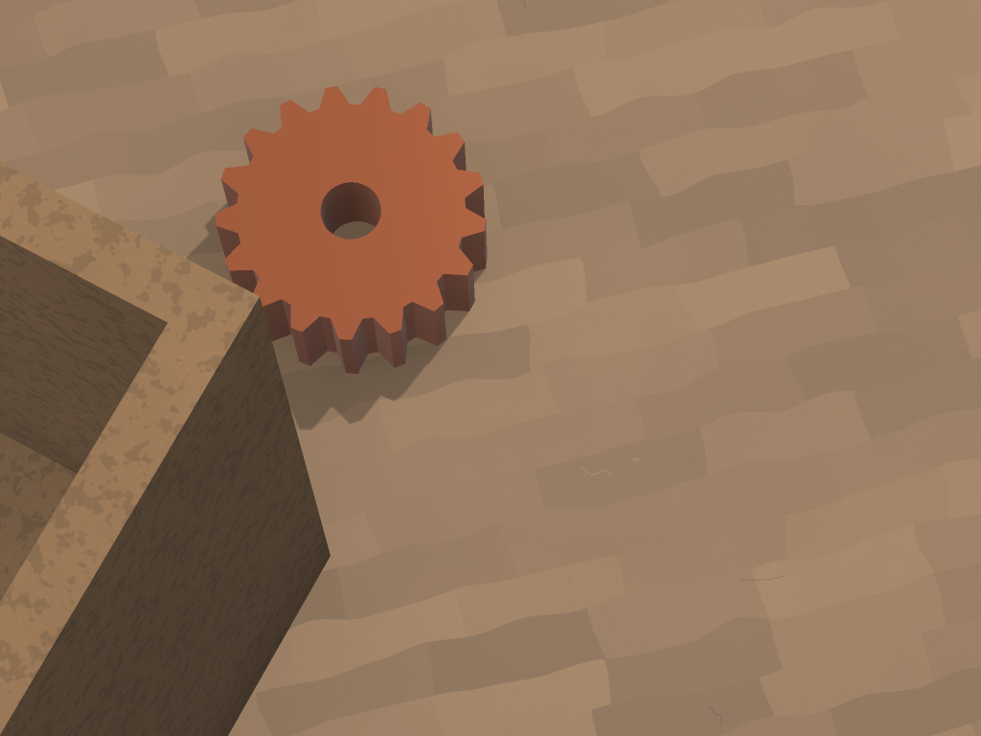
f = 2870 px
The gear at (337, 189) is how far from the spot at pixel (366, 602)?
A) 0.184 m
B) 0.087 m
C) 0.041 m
B
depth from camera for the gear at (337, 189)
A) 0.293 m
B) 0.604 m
B
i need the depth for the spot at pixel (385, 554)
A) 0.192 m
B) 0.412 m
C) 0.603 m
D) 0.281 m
C
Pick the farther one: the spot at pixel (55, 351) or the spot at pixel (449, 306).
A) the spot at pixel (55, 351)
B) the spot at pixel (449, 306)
B
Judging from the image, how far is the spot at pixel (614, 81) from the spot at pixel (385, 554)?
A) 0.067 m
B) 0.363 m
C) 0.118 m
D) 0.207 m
C
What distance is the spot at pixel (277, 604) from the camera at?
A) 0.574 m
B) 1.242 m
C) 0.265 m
A
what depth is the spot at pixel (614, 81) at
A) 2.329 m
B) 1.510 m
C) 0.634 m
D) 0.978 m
C
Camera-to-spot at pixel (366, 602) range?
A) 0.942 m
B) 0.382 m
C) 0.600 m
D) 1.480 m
C
